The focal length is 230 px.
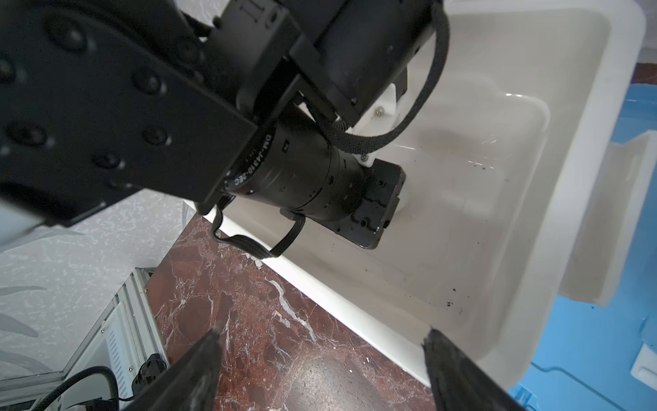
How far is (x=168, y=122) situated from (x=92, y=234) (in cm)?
59.2

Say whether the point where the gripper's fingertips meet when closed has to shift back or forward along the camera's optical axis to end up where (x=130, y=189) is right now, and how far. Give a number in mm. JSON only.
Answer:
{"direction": "back", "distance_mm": 25}

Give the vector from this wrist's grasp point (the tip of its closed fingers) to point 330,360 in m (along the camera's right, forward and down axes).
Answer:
(0.015, 0.204, 0.134)

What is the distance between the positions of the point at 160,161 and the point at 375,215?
144mm

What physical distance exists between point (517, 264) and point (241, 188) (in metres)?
0.148

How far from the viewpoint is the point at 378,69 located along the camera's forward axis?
0.102 meters

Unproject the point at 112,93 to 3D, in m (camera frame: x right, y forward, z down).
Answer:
(-0.048, 0.053, -0.025)

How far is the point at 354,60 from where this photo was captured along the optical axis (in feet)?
0.316

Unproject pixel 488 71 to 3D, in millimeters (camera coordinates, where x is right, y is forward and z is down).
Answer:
(145, 198, -109)

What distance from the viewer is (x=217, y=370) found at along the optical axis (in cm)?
9.2

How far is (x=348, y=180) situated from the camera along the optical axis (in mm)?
164

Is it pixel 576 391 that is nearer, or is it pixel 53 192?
pixel 53 192

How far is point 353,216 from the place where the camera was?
0.188 meters

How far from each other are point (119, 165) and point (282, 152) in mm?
60

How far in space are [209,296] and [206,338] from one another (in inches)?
15.33

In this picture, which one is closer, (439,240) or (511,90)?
(511,90)

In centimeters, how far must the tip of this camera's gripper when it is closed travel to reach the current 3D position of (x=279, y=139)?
8.2

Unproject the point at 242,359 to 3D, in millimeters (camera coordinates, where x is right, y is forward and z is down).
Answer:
(-118, 355, 219)

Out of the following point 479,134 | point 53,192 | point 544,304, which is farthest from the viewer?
point 479,134

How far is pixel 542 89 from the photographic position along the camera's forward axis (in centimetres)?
18.4

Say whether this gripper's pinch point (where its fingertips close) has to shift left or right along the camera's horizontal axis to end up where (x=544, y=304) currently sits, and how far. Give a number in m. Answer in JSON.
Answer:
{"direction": "right", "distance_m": 0.103}

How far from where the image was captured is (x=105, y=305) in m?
0.555

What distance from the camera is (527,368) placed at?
3.97 inches

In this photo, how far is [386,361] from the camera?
0.272m

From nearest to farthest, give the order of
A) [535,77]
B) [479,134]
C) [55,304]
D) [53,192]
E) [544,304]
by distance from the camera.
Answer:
[53,192], [544,304], [535,77], [479,134], [55,304]

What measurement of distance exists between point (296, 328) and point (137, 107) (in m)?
0.334

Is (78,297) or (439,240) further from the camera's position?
(78,297)
